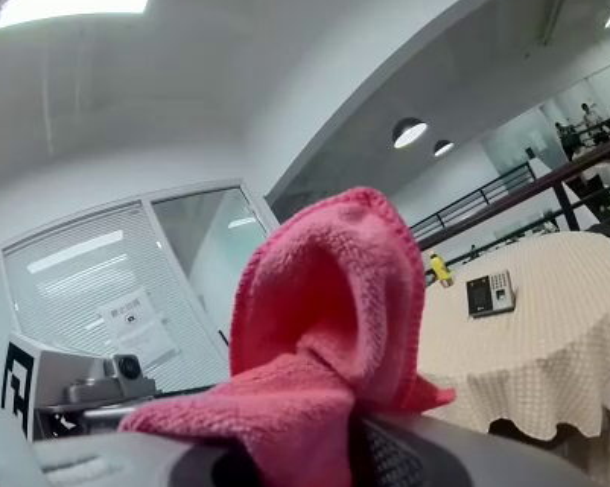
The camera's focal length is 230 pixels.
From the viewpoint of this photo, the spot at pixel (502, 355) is 0.48 m away.
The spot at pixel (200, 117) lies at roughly 2.77 m from the camera.
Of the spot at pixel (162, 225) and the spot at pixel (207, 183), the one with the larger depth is the spot at pixel (207, 183).
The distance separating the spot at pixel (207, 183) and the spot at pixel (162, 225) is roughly 0.68 m.
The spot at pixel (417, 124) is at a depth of 2.98 m.
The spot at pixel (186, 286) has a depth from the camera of 1.79 m.
